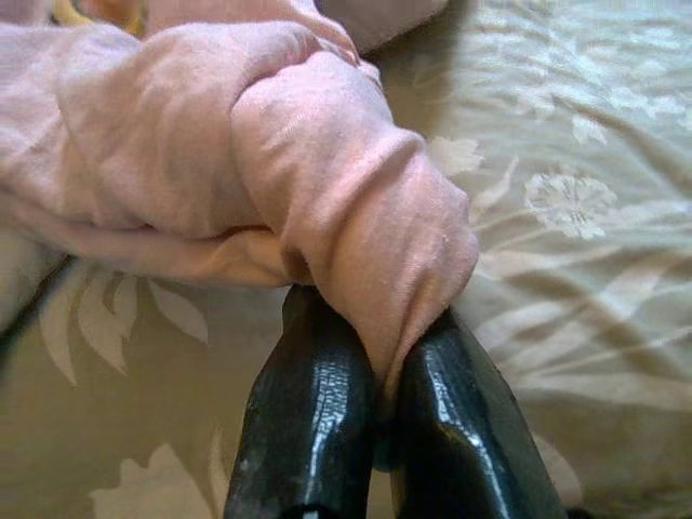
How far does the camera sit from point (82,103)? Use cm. 10
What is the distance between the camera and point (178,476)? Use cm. 20
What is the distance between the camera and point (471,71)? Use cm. 33
